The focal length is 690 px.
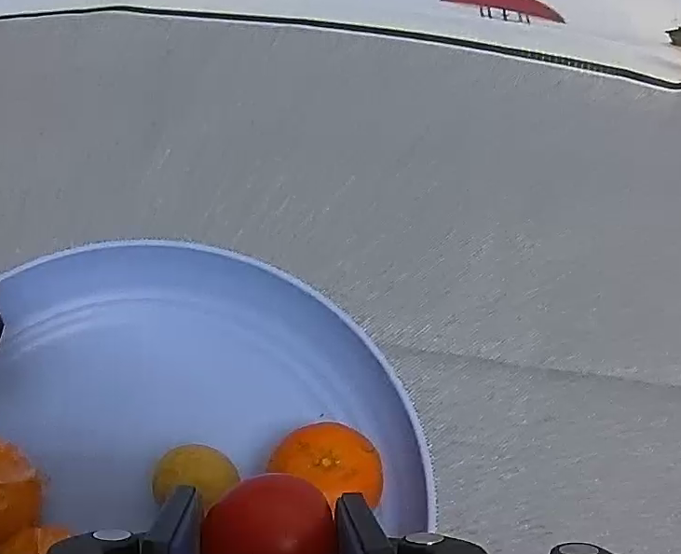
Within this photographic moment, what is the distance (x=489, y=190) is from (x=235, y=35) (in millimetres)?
173

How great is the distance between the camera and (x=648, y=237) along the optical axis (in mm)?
318

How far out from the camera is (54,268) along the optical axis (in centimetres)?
25.3

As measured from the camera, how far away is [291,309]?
0.841 ft

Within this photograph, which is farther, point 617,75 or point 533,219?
point 617,75

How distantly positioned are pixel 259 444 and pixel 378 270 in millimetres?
93

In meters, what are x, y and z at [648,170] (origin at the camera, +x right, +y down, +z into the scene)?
(0.166, -0.060, 0.346)

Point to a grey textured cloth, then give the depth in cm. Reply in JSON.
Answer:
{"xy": [556, 201], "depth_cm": 32.5}

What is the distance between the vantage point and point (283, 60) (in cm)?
37.3

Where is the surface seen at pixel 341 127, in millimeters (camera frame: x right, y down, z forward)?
(1, -75, 343)

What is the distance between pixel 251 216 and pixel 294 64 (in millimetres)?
112

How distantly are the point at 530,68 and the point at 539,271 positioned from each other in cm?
14.9

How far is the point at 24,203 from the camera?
0.301m

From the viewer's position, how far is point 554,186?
0.332m

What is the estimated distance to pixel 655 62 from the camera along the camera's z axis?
397 mm

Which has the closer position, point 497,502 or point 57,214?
point 497,502

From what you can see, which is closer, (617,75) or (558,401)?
(558,401)

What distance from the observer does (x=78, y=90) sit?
0.349 m

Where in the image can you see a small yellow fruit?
[194,473]
